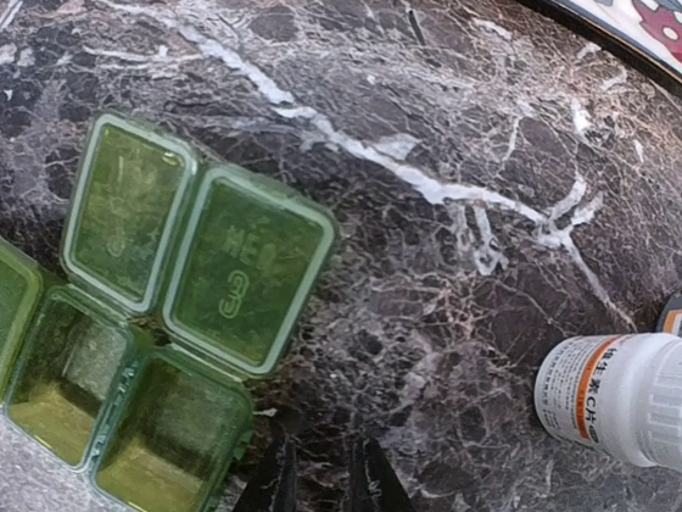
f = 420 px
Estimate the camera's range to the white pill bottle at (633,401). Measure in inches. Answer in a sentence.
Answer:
The white pill bottle at (633,401) lies at roughly 2.8 in from the camera.
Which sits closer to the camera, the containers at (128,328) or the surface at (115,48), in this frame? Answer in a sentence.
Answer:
Looking at the containers at (128,328) and the surface at (115,48), the camera sits closer to the containers at (128,328).
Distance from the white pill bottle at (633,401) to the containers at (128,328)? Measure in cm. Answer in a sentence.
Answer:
The distance of the containers at (128,328) from the white pill bottle at (633,401) is about 11.2 cm.
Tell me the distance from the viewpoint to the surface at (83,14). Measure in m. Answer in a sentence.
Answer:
The surface at (83,14) is at a depth of 0.119 m.
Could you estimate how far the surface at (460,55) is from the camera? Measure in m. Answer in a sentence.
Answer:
The surface at (460,55) has a depth from the camera of 0.130 m.
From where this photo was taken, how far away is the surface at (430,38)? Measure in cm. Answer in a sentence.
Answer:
The surface at (430,38) appears at a camera distance of 13.0 cm.
